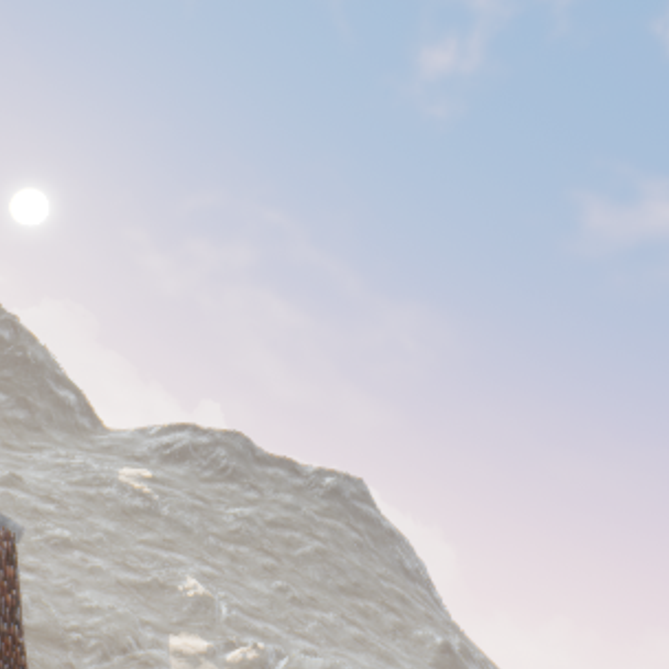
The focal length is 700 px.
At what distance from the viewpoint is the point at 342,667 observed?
207ft

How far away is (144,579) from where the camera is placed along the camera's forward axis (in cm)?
6517

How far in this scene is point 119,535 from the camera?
242 feet

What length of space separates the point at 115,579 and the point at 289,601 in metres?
23.8

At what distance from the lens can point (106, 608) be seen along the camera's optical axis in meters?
55.2

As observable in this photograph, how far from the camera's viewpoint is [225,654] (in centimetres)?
5833

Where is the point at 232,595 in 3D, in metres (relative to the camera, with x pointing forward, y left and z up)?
(72.30, 10.84, -25.31)

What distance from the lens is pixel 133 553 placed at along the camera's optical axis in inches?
2795

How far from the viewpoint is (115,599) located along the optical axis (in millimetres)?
57752

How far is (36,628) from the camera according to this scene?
45.8 m

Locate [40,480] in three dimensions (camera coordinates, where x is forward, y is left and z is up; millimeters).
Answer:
(78683, 33881, -16209)

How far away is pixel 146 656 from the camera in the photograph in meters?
49.8

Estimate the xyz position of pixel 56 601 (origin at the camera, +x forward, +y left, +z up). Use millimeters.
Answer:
(51599, 20685, -19146)

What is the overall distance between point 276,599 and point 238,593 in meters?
5.82
